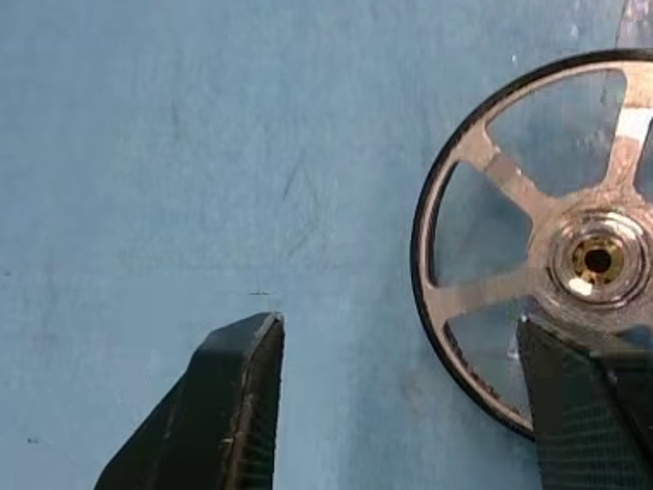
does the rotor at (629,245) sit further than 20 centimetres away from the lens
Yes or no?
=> no
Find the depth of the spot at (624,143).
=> roughly 14.5 centimetres
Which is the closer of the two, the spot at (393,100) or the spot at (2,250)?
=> the spot at (393,100)
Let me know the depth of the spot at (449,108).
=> roughly 17.7 centimetres
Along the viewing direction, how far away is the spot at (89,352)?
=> roughly 21.5 centimetres
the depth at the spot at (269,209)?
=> roughly 19.6 centimetres
